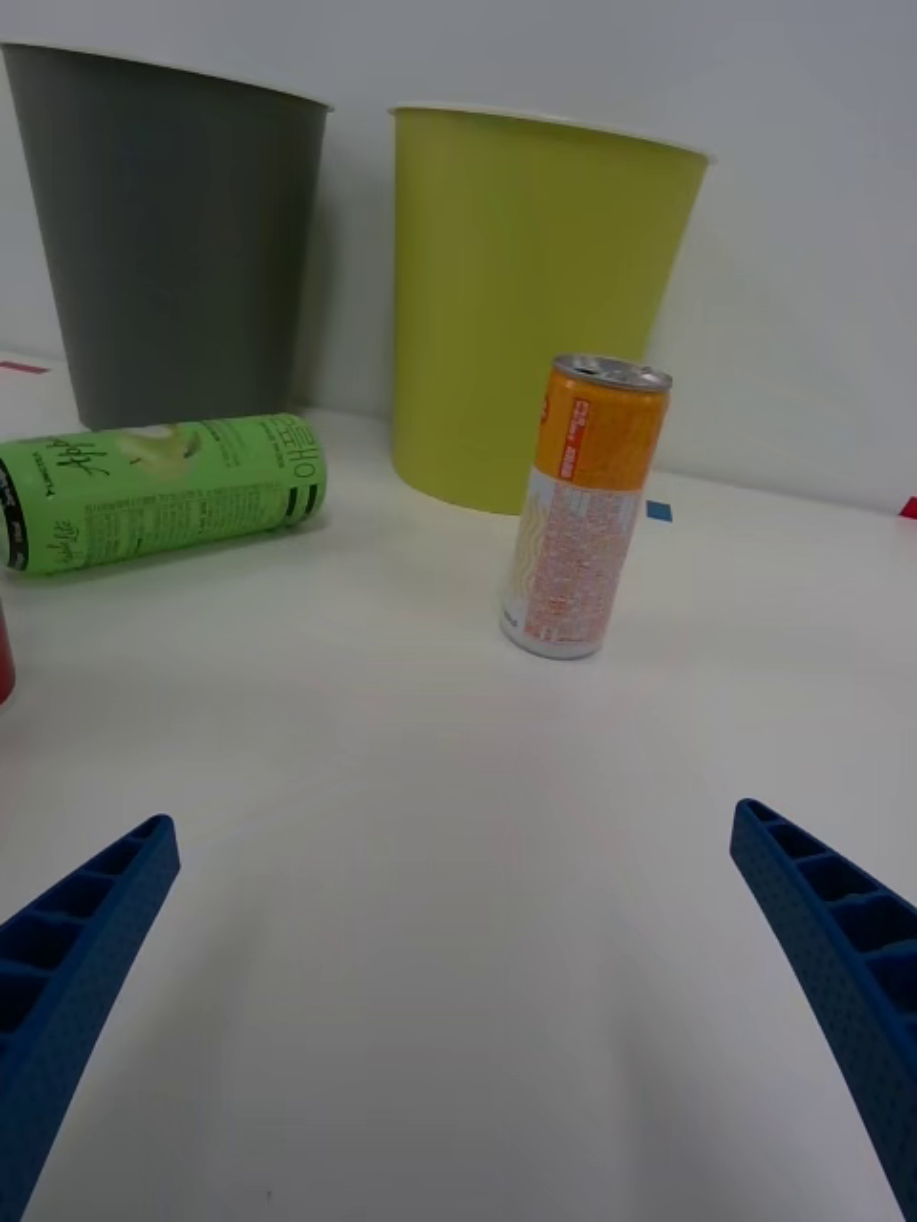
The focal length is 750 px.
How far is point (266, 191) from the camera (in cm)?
46.9
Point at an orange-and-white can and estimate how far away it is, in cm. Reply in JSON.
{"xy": [597, 440], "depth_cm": 30.5}
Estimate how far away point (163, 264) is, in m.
0.466
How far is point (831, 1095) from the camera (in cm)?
19.6
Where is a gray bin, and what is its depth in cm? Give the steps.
Location: (176, 243)
Edge pixels: (43, 234), (302, 268)
Apparent size = √((302 − 43)² + (268 − 234)²) = 261 px
Physical size ≈ 16.6 cm
Depth = focal length × physical size / apparent size = 750 × 16.6 / 261 = 47.7 cm
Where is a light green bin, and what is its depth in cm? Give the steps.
Location: (497, 249)
Edge pixels: (498, 511), (554, 120)
Apparent size = √((554 − 498)² + (511 − 120)²) = 395 px
Physical size ≈ 22.6 cm
Depth = focal length × physical size / apparent size = 750 × 22.6 / 395 = 42.9 cm
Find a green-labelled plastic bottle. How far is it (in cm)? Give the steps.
Location: (123, 493)
Edge pixels: (154, 426), (167, 549)
Apparent size = √((167 − 154)² + (549 − 426)²) = 124 px
Physical size ≈ 6.2 cm
Depth = focal length × physical size / apparent size = 750 × 6.2 / 124 = 37.5 cm
